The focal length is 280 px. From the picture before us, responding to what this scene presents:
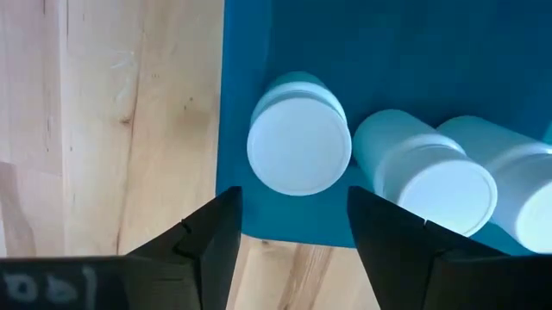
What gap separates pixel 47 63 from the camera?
0.160 meters

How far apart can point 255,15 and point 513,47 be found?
0.137 meters

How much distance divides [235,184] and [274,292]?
0.096m

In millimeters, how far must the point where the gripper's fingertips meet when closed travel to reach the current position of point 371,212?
30

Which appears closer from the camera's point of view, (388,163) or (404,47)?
(388,163)

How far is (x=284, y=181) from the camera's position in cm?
10.0

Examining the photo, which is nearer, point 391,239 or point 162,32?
point 391,239

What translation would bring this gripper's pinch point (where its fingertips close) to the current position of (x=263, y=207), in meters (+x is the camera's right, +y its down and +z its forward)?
(-0.018, 0.018, 0.075)

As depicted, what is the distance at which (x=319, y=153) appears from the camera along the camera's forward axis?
0.313 feet

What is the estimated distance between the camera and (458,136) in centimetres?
14.2

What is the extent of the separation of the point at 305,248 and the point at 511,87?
0.512 ft

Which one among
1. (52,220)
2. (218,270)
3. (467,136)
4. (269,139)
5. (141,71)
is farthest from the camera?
(52,220)

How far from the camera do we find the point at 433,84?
0.505 feet

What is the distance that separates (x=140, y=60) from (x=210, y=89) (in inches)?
1.67

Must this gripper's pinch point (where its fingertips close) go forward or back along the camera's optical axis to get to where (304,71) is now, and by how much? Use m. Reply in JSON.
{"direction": "forward", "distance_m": 0.045}

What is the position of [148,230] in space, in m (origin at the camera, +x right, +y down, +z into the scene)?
(-0.089, 0.055, 0.197)

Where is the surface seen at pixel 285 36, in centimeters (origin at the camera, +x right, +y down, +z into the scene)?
(0.5, -6.2, 14.9)

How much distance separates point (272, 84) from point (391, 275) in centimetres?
9.9

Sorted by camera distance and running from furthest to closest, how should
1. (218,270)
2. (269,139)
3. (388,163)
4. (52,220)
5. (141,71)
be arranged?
1. (52,220)
2. (141,71)
3. (388,163)
4. (269,139)
5. (218,270)

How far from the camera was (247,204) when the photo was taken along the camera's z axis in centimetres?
18.2

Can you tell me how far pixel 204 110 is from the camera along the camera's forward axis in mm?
165

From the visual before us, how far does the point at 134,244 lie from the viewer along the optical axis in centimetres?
20.3

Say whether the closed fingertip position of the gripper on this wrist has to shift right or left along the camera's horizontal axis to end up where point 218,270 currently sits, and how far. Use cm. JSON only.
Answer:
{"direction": "left", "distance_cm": 2.5}

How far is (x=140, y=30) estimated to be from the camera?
0.151 m

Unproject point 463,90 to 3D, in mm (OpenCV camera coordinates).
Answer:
(105, -34, 154)

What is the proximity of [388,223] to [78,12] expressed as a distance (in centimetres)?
18.3

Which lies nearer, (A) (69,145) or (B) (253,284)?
(A) (69,145)
